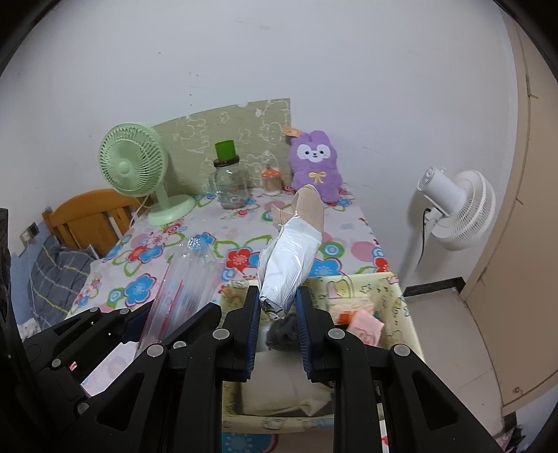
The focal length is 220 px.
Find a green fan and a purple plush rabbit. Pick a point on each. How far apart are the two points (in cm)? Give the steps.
Green fan: at (132, 154), depth ≈ 40.4 cm
Purple plush rabbit: at (313, 158), depth ≈ 53.2 cm
Difference in the image plane ≈ 44.3 cm
Depth difference = 53.2 − 40.4 = 12.8 cm
Distance = √(difference in the image plane² + depth difference²) = √(44.3² + 12.8²) = 46.1 cm
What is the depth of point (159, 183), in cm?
49.7
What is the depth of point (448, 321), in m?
0.863
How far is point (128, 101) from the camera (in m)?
0.490
